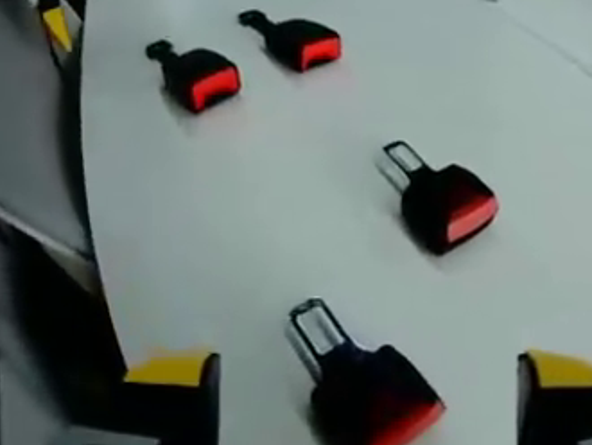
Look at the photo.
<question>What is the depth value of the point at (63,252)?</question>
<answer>I'd say 0.22m.</answer>
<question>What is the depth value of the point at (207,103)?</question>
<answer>I'd say 0.29m.</answer>
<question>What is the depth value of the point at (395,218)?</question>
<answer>I'd say 0.24m.</answer>
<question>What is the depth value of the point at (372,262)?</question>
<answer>I'd say 0.22m.</answer>
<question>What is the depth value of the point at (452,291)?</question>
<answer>I'd say 0.21m.</answer>
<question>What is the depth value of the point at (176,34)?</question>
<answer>I'd say 0.39m.</answer>
